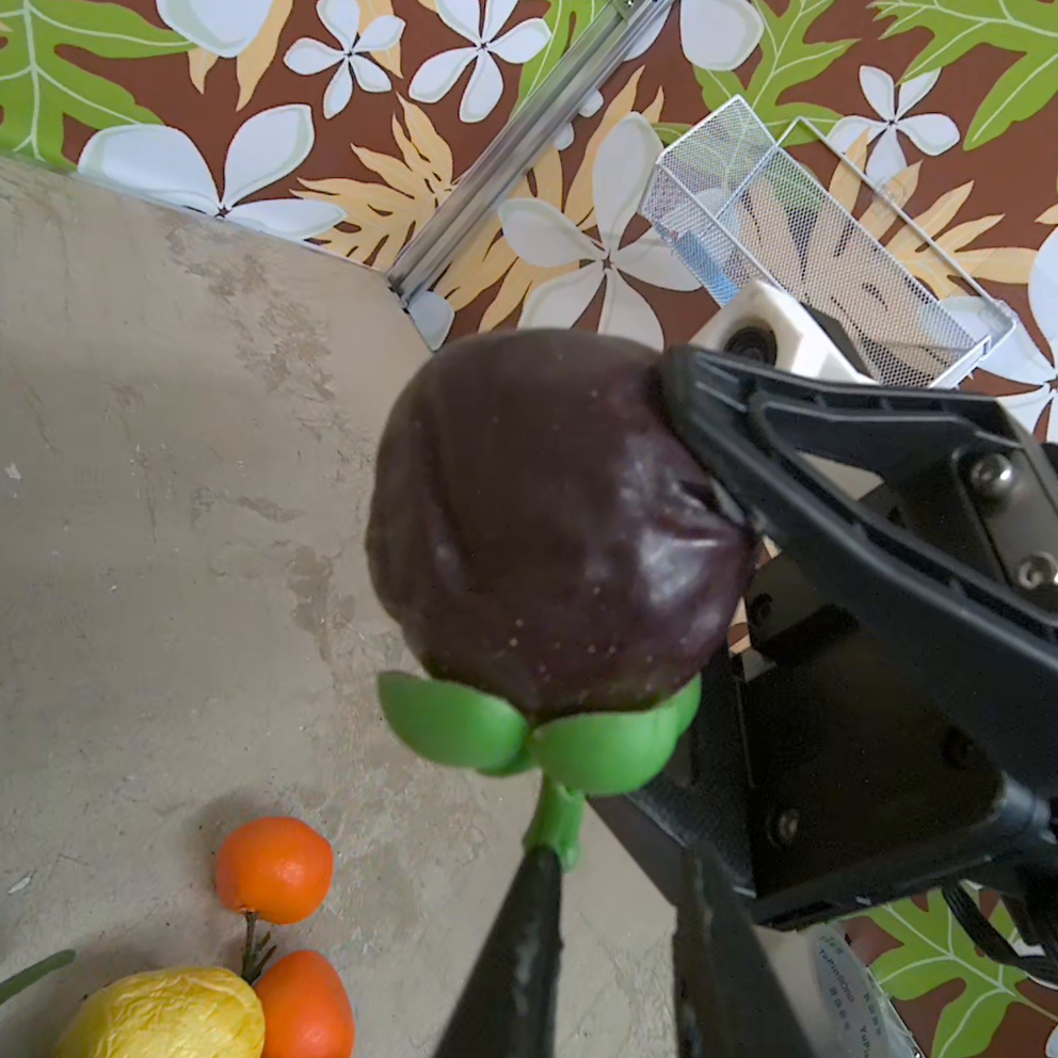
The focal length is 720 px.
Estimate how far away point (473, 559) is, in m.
0.09
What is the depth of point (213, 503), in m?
0.41
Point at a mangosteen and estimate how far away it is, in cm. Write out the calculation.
Pixel: (539, 526)
Opposite edges: (455, 343), (635, 709)
Apparent size = sqrt((635 - 455)^2 + (709 - 343)^2) = 408 px
Real size ≈ 5.3 cm
Depth = focal length * real size / apparent size = 720 * 5.3 / 408 = 9.4 cm
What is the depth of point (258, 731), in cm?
34.2
